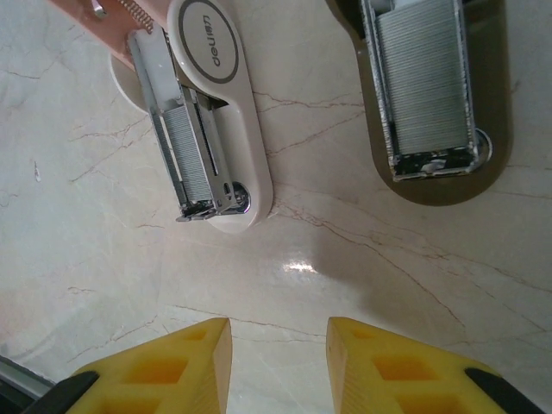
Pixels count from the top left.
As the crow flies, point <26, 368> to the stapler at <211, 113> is 34.8cm.
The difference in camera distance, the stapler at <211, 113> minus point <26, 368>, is -21.7cm.
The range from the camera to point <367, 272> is 9.7cm.
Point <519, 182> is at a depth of 7.1cm.
